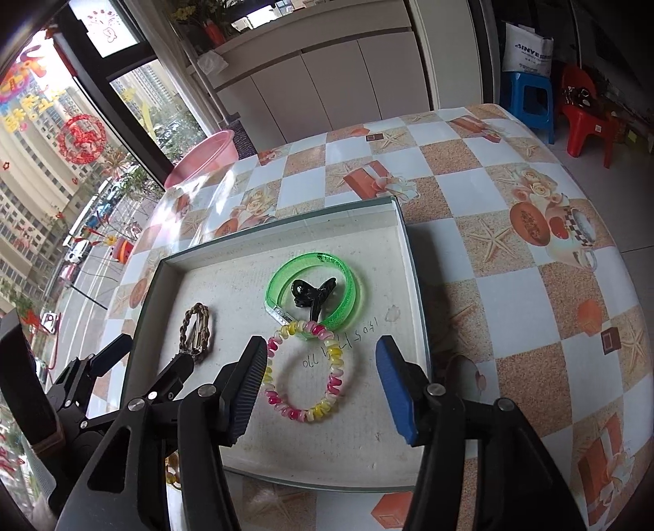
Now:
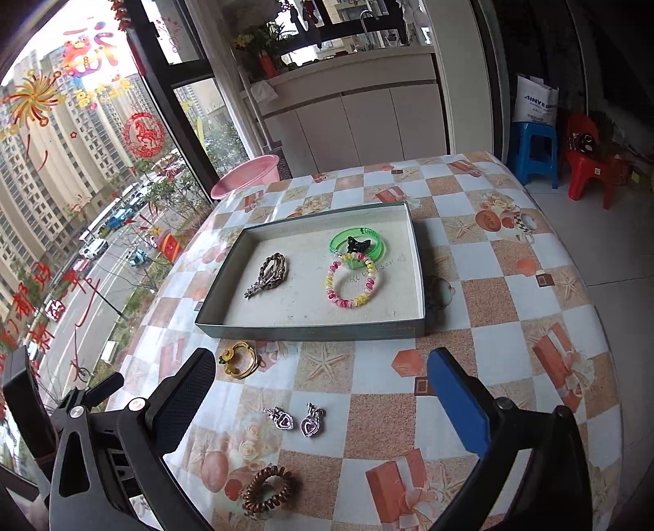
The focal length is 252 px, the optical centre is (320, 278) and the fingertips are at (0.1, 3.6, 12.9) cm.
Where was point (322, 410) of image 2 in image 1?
out of view
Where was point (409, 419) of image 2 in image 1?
out of view
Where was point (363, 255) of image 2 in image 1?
[320, 326]
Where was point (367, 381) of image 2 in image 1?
[335, 529]
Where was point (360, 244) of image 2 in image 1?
[316, 292]
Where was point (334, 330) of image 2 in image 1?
[276, 481]
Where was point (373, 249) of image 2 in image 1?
[341, 298]
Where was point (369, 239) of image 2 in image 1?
[333, 275]
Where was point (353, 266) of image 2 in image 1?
[306, 337]
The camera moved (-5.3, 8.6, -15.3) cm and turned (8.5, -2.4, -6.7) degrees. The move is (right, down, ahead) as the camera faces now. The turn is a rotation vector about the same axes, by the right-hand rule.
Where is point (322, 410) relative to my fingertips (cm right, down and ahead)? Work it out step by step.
Match in image 1: out of view, so can't triangulate
Estimated depth: about 22.5 cm
Right of the camera: about 0.2 cm
Down from the camera: about 13.0 cm
Offset = (right, down, depth) - fingertips = (0.2, 13.0, 22.5) - (0.1, 3.6, 12.9) = (0.1, 9.4, 9.6) cm
Between the fingers? no
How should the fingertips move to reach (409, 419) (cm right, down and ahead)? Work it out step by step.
Match in image 1: out of view, so can't triangulate
Estimated depth: about 19.4 cm
Right of the camera: about 8.2 cm
Down from the camera: about 12.8 cm
Offset = (right, down, depth) - fingertips = (8.2, 12.8, 19.4) - (0.1, 3.6, 12.9) = (8.1, 9.2, 6.5) cm
Between the fingers? no
